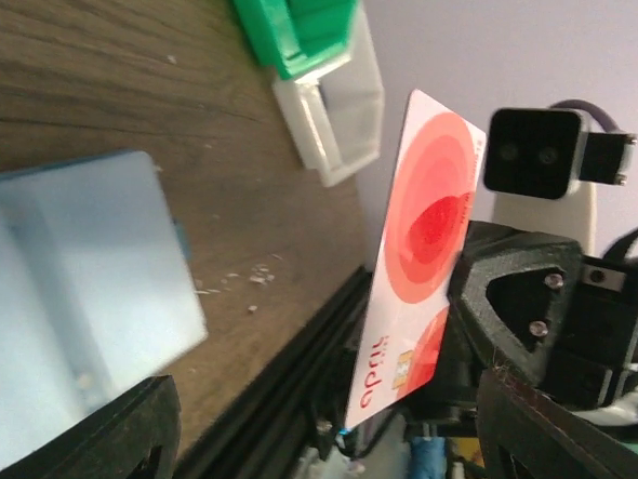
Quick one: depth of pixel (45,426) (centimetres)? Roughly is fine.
Roughly 15 centimetres.
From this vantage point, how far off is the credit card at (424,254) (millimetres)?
I'd say 121 millimetres.
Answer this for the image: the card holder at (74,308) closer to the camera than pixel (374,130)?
Yes
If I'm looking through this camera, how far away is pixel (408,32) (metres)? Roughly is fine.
0.68 metres, roughly.
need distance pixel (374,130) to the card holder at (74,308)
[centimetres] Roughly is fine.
Roughly 39 centimetres.
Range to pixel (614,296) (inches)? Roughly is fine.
It's roughly 7 inches from the lens.
